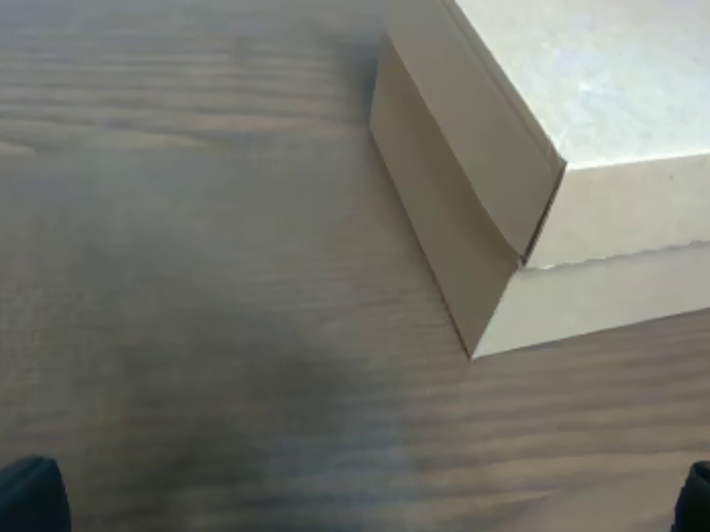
The surface at 427,27 is at a depth of 23 cm.
The surface at 564,15 is at a depth of 21 cm.
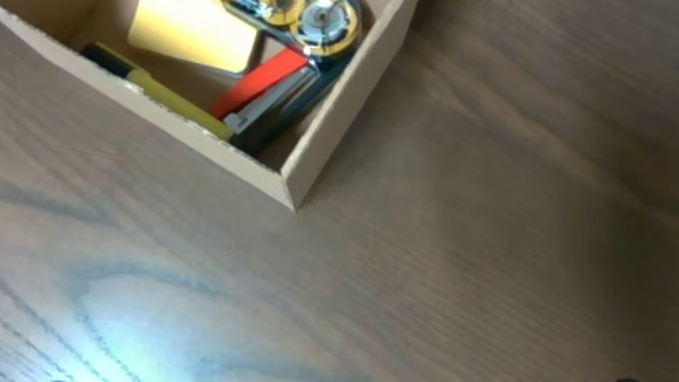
The surface at 405,288 is at a depth of 33 cm.
The surface at 620,263 is at a depth of 34 cm.
